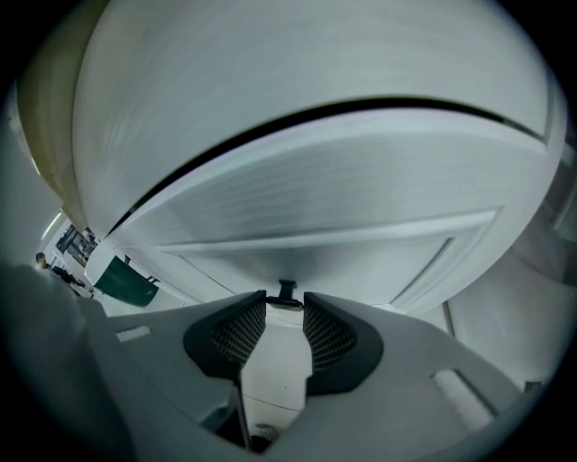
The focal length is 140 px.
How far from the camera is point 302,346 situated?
46.1 centimetres

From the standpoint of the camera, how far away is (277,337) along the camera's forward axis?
0.50 m

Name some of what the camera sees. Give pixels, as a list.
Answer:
- dark drawer handle (287, 290)
